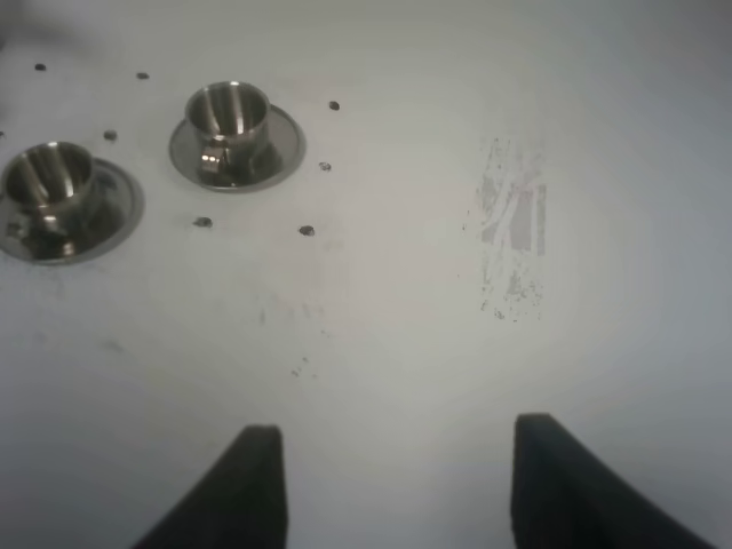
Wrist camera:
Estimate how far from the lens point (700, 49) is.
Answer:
22.7 inches.
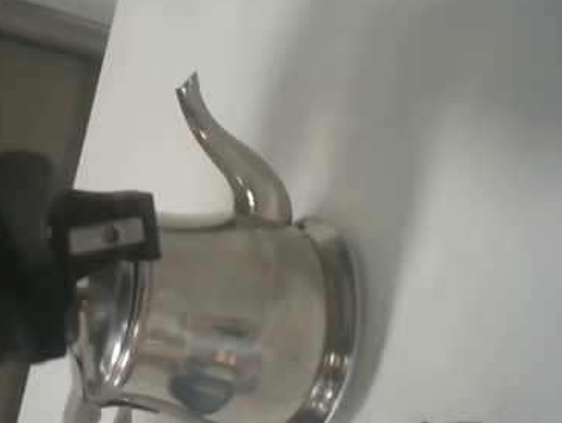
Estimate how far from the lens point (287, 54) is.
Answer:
18.2 inches.
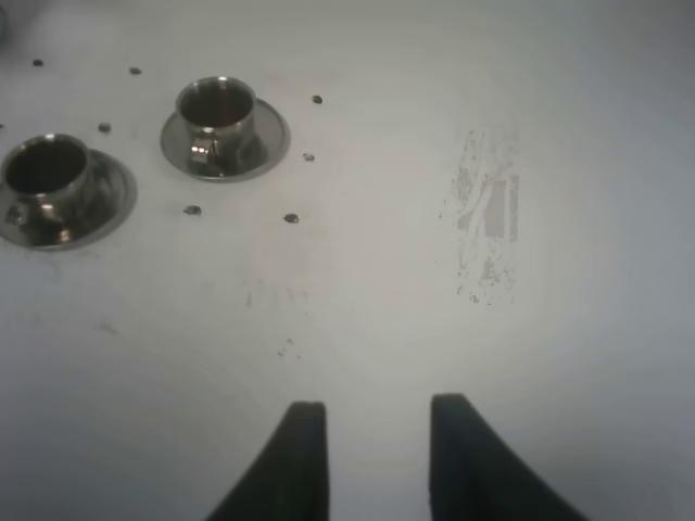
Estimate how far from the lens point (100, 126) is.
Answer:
20.1 inches.
